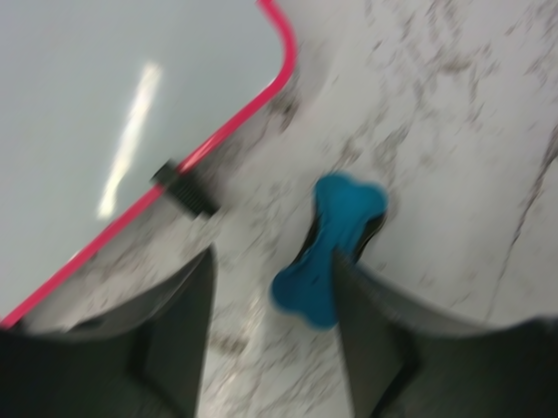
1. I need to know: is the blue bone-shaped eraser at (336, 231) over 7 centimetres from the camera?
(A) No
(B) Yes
(B) Yes
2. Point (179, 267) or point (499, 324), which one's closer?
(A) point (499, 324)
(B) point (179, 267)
(A) point (499, 324)
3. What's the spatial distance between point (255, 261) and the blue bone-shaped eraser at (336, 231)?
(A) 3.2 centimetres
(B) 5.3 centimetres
(B) 5.3 centimetres
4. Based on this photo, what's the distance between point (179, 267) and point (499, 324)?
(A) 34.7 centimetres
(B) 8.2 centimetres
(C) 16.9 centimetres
(C) 16.9 centimetres
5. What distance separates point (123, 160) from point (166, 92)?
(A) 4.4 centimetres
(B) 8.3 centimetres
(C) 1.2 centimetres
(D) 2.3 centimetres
(A) 4.4 centimetres
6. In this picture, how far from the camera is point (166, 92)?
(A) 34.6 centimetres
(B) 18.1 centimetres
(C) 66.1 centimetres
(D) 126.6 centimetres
(B) 18.1 centimetres
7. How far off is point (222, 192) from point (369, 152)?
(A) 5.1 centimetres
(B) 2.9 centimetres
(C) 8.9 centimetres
(C) 8.9 centimetres
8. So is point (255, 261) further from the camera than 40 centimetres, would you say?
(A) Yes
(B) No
(B) No
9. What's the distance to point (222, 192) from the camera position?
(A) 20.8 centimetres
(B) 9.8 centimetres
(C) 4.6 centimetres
(A) 20.8 centimetres
